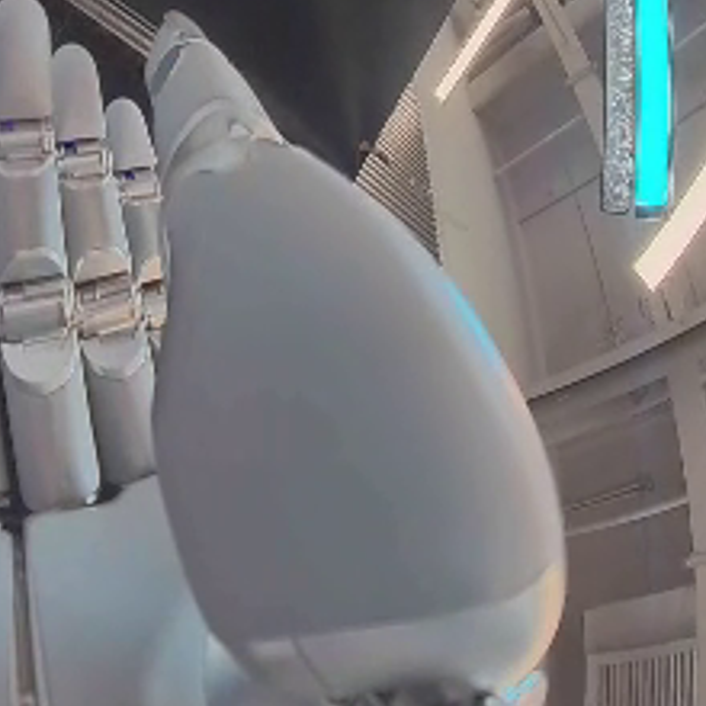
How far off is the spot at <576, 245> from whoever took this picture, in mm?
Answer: ~2623 mm
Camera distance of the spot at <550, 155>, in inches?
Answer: ~109.9 in
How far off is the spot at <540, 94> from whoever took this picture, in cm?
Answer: ~281.5 cm
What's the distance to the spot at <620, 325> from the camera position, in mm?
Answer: ~2370 mm
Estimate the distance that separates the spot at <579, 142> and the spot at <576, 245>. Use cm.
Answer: ~58.0 cm
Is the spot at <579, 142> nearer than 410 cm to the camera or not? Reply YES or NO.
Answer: YES
